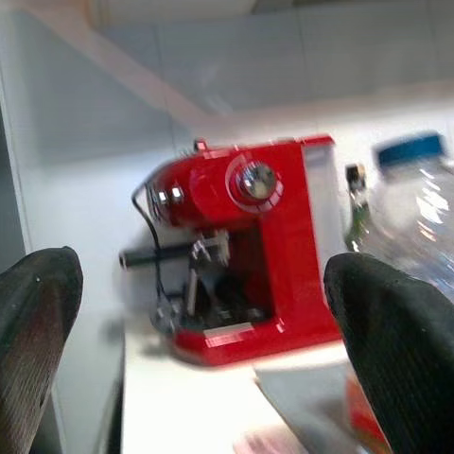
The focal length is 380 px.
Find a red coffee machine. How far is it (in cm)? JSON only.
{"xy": [251, 302], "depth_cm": 54.9}
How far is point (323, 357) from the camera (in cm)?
46.4
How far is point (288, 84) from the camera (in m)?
0.785
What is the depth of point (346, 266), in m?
0.091
